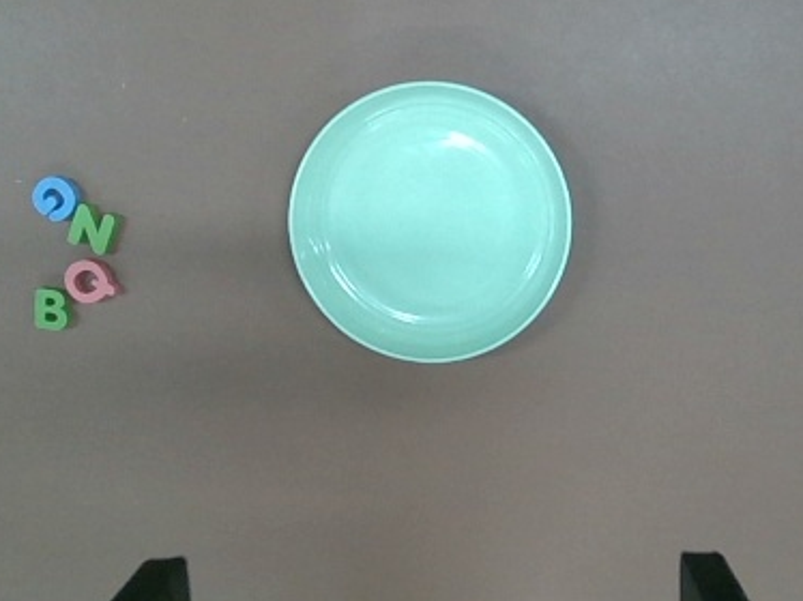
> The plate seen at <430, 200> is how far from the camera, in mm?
Roughly 602 millimeters from the viewpoint.
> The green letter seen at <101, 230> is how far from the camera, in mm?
Roughly 609 millimeters from the viewpoint.
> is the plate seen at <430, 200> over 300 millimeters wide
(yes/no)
No
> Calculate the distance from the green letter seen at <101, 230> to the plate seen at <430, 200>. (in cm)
Roughly 24.4 centimeters.
